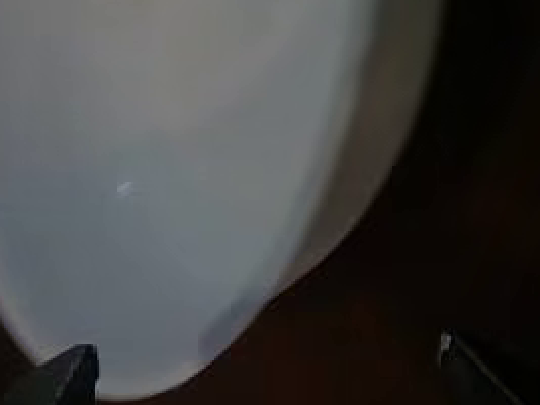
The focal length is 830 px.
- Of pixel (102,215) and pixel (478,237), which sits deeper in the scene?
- pixel (102,215)
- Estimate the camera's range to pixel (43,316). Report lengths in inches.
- 7.7 inches
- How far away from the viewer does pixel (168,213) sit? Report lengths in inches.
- 7.8 inches
